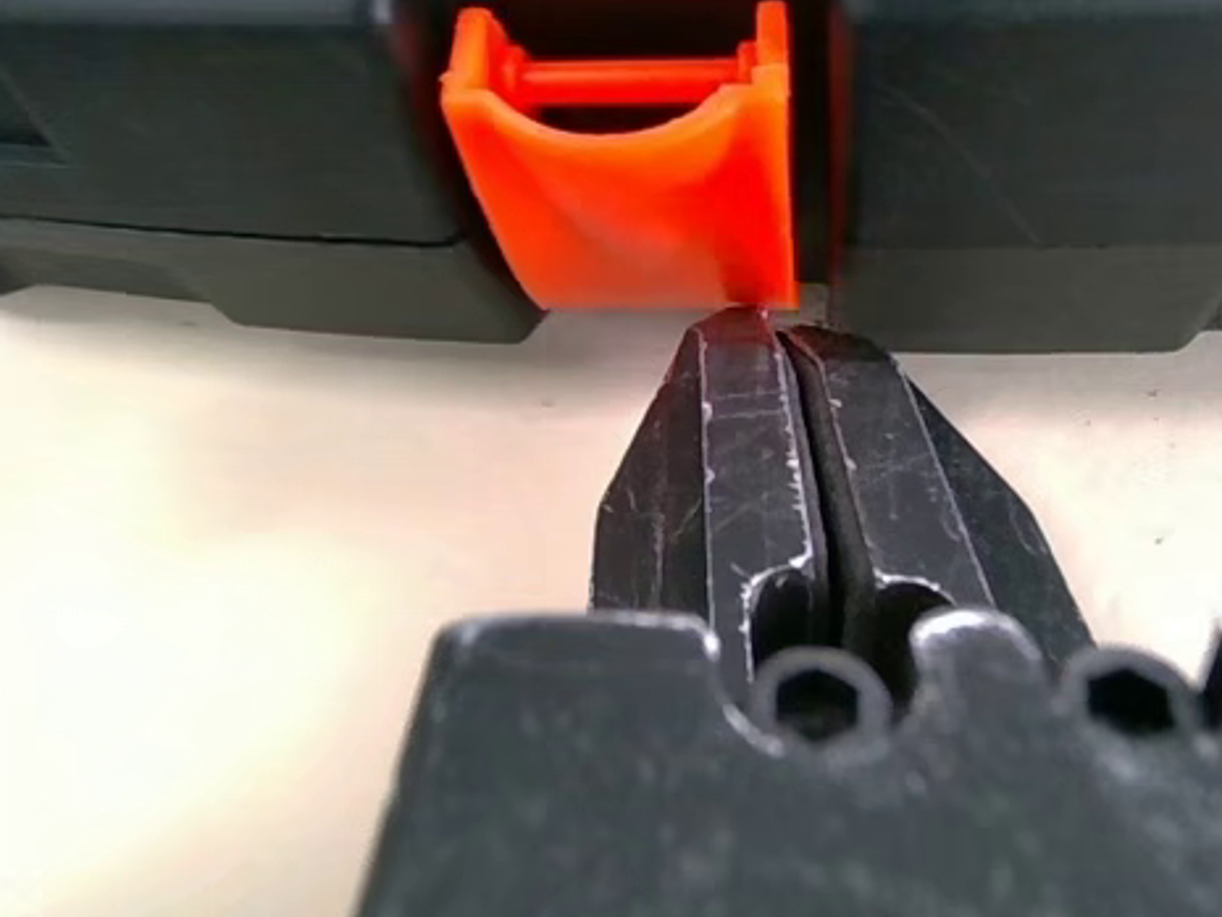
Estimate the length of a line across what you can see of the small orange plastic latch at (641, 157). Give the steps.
Actual size: about 2.6 cm
Edges: (460, 163), (791, 153)
Size in the image = sqrt((791 - 460)^2 + (163 - 153)^2) = 331 px
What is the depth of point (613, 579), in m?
0.064
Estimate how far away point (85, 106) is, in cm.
8.6
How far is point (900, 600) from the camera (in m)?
0.062
